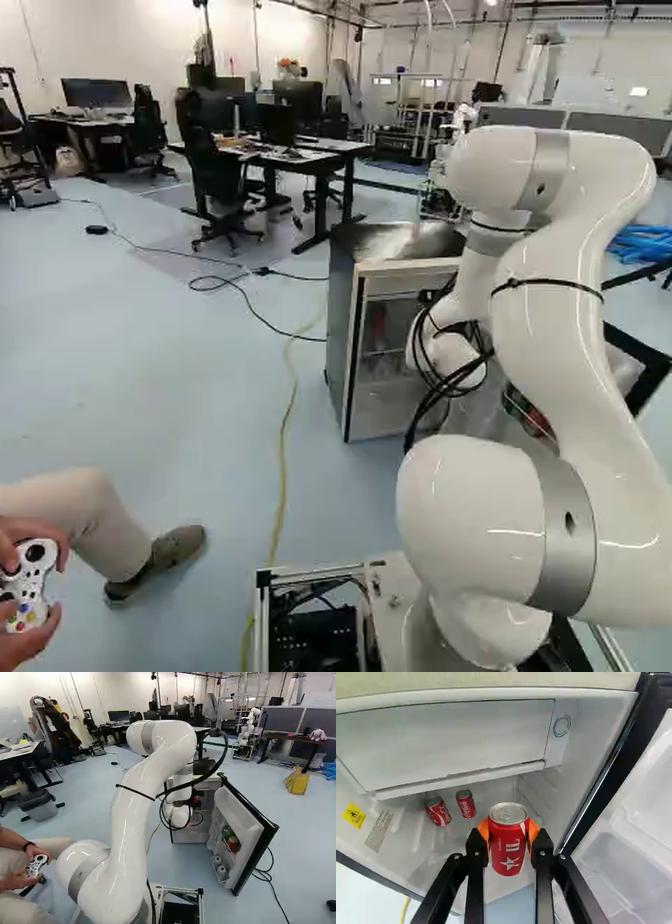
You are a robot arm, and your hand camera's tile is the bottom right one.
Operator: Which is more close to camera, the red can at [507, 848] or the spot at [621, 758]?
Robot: the red can at [507, 848]
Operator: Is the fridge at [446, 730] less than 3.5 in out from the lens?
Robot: no
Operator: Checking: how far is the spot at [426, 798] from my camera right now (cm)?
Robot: 42 cm
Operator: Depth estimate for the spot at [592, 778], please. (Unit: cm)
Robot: 24 cm
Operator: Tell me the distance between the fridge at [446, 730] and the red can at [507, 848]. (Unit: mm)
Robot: 180 mm
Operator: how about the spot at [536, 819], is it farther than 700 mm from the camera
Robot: no
